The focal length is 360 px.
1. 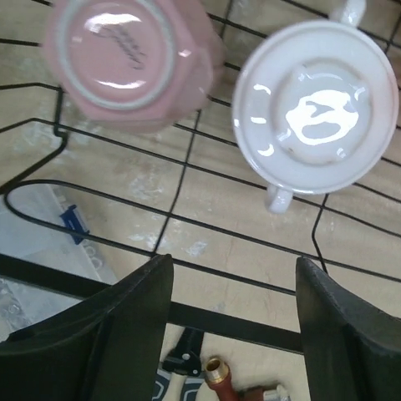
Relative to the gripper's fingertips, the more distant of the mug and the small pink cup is the mug.
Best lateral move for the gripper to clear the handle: left.
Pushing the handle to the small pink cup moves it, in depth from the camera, closer
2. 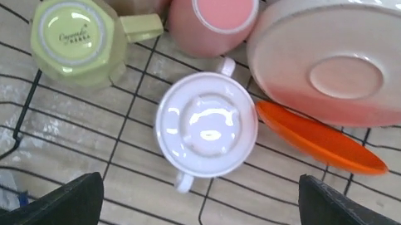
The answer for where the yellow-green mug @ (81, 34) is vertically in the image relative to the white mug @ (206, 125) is up.
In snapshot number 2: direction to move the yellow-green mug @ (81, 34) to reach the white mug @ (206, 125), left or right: right
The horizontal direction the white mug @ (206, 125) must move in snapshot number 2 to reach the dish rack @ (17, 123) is left.
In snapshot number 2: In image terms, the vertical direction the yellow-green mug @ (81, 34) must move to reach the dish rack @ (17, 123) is down.
